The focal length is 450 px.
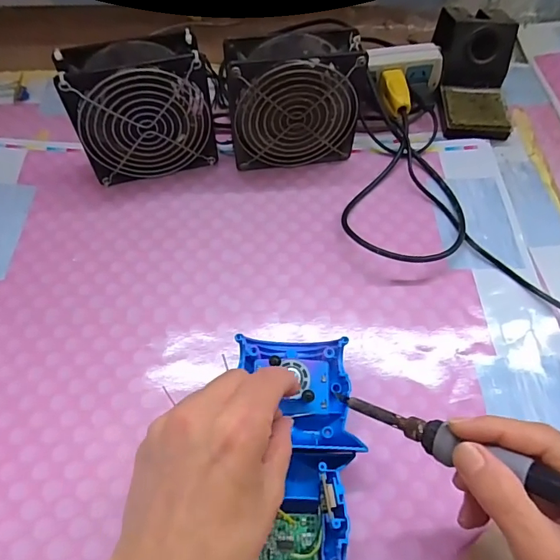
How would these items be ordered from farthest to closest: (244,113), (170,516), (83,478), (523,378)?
(244,113) > (523,378) > (83,478) > (170,516)

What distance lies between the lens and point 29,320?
1.214ft

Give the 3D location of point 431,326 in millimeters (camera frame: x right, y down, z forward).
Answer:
(125, 39, 372)

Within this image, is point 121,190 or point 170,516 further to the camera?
point 121,190

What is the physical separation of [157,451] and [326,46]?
349mm

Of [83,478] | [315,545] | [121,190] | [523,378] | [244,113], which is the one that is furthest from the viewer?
[121,190]

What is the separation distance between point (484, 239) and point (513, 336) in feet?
0.322

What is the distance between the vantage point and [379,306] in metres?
0.382

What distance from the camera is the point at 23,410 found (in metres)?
0.332

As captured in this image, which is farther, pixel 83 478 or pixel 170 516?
pixel 83 478

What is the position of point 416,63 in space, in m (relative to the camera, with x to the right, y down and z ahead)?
(0.147, -0.232, 0.485)

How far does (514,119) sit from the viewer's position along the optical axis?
506 millimetres

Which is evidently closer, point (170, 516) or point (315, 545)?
point (170, 516)

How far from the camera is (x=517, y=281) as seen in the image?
39.4cm

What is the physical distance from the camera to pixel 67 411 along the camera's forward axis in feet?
1.080

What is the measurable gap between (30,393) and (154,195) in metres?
0.209

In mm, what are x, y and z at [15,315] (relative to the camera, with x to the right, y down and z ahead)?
(-218, 29, 371)

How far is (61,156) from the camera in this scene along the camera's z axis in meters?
0.469

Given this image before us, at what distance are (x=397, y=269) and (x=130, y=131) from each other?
0.269 meters

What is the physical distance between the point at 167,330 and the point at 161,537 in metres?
0.196

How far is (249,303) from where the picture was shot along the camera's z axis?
383mm

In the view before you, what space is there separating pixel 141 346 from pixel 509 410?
0.940 ft

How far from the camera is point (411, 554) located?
28.4 cm
